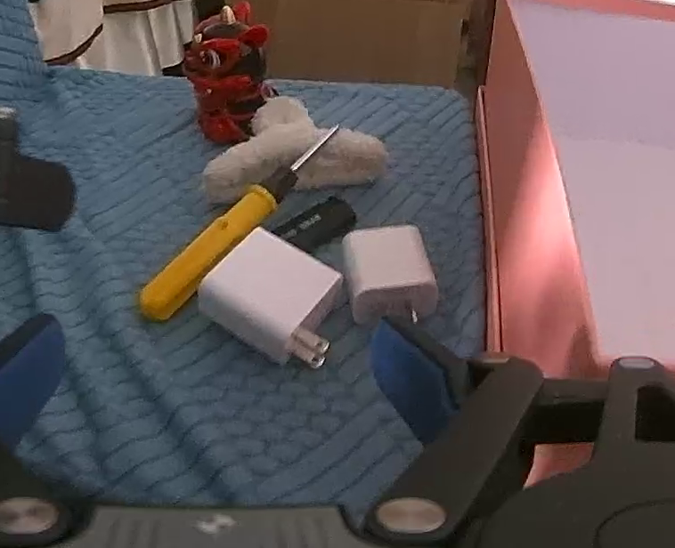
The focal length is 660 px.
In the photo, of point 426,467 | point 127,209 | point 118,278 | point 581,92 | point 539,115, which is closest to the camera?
point 426,467

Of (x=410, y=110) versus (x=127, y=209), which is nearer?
(x=127, y=209)

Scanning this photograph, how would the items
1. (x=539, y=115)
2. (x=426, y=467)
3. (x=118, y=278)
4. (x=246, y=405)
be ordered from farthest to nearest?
(x=118, y=278) > (x=246, y=405) > (x=539, y=115) > (x=426, y=467)

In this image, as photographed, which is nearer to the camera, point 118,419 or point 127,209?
point 118,419

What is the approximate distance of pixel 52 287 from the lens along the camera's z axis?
34.7 centimetres

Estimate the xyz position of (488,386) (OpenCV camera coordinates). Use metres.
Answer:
(0.021, 0.016, 0.091)

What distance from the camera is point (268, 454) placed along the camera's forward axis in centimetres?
28.5

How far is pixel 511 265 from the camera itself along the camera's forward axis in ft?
0.98

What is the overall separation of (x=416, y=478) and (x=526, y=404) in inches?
0.95

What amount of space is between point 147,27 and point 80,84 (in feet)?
1.23

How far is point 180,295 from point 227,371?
0.05m

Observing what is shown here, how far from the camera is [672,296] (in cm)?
36.2

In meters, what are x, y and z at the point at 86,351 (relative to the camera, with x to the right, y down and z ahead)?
(-0.125, 0.042, 0.318)

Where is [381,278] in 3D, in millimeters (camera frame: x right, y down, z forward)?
(22, 2, 329)

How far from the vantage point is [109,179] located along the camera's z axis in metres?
0.43

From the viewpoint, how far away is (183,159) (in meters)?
0.44

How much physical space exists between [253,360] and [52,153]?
9.73 inches

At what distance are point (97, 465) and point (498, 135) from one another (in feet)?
0.93

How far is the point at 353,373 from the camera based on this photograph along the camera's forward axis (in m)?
0.32

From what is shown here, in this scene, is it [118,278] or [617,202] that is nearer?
[118,278]

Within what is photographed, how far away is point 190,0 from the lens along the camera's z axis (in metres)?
1.02

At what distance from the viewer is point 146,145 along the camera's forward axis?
45.6 centimetres

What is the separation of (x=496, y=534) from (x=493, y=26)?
436 mm
